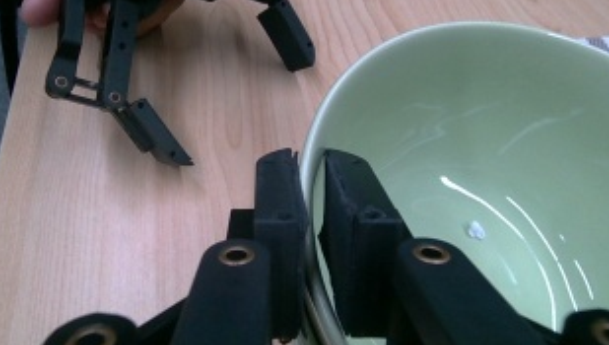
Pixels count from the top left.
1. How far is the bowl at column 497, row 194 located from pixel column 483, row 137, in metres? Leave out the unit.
0.024
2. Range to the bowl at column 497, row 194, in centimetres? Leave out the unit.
17.5
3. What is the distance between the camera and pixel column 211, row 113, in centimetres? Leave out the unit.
24.3
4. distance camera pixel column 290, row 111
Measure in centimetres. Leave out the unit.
24.8
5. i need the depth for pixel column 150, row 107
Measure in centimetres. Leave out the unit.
19.5
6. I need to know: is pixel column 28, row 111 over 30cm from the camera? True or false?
False.
